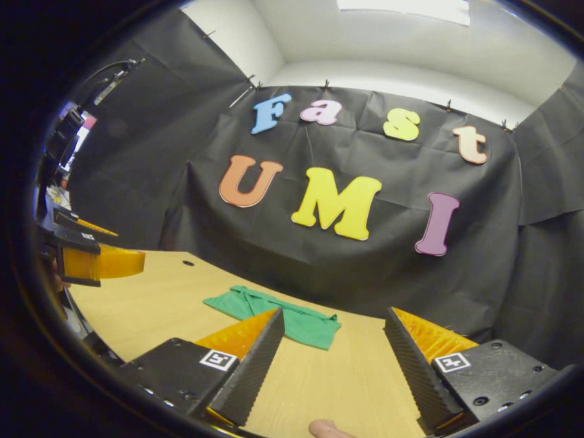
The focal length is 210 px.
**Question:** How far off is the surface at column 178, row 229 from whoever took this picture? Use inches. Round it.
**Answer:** 41in

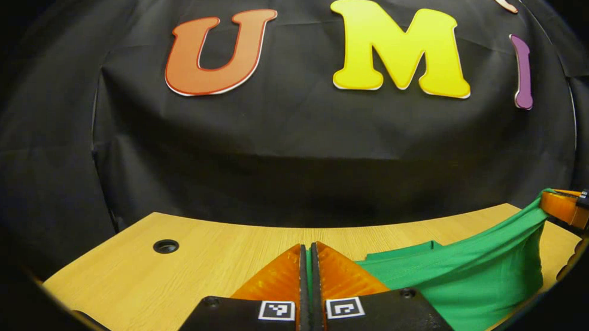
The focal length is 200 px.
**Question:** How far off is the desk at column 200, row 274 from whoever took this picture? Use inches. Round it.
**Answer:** 9in

